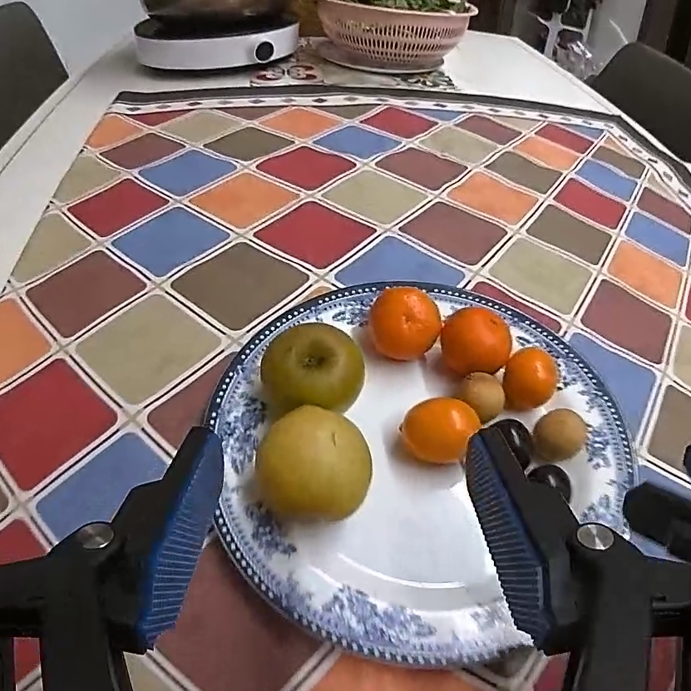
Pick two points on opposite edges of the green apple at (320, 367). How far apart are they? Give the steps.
Actual size ≈ 4.9 cm
Edges: (259, 373), (364, 363)
Size in pixels = √((364 − 259)² + (373 − 363)²) = 105 px
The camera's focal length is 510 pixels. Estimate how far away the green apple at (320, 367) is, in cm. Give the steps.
Distance = focal length × actual size ÷ size in pixels = 510 × 4.9 ÷ 105 = 23.8 cm
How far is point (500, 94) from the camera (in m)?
0.669
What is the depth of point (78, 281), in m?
0.320
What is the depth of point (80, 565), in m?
0.068
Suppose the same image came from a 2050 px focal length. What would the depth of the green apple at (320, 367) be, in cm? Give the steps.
Distance = focal length × actual size ÷ size in pixels = 2050 × 4.9 ÷ 105 = 95.7 cm
